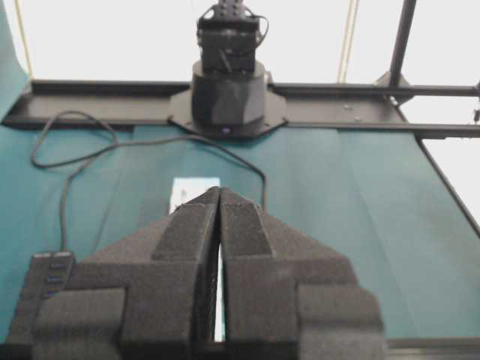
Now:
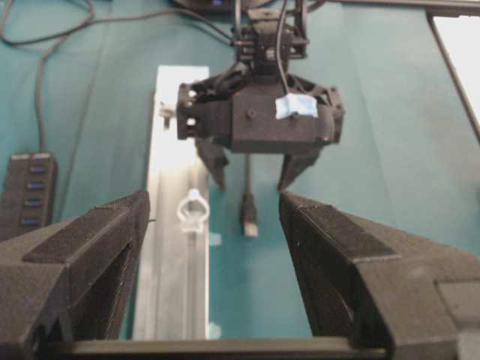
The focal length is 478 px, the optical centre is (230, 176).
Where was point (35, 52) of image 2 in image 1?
[62, 173]
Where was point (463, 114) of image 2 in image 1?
[461, 216]
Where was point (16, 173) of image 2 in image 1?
[37, 269]
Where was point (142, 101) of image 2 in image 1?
[158, 210]
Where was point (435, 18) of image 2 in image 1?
[424, 140]
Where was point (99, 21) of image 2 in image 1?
[121, 147]
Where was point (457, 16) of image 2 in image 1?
[444, 138]
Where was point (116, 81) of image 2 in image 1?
[135, 194]
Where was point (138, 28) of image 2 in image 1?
[156, 152]
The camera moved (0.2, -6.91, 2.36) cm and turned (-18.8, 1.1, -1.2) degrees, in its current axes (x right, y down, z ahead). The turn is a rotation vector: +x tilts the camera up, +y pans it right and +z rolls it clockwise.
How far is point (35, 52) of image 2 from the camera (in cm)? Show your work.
Match in image 1: (62, 173)
Lens distortion: small
Without the rotation = (62, 173) rotated by (18.8, -1.1, 1.2) degrees = (43, 5)
Parallax in y = 5 - 52 = -47 px
Pixels from centre = 5 - 176 = -171 px
Depth = (focal length · move down - pixels from centre · move ahead) / parallax = (478 · (-6.91) - (-171) · 2.36) / (-47) = (-3302.98 - (-403.56)) / (-47) = -2899.42 / (-47) = 61.7 cm
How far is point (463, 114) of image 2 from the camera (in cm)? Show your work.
Match in image 1: (461, 216)
Lens distortion: small
Without the rotation = (461, 216) rotated by (18.8, -1.1, 1.2) degrees = (456, 62)
Parallax in y = 62 - 114 = -52 px
Pixels from centre = 62 - 176 = -114 px
Depth = (focal length · move down - pixels from centre · move ahead) / parallax = (478 · (-6.91) - (-114) · 2.36) / (-52) = (-3302.98 - (-269.04)) / (-52) = -3033.94 / (-52) = 58.3 cm
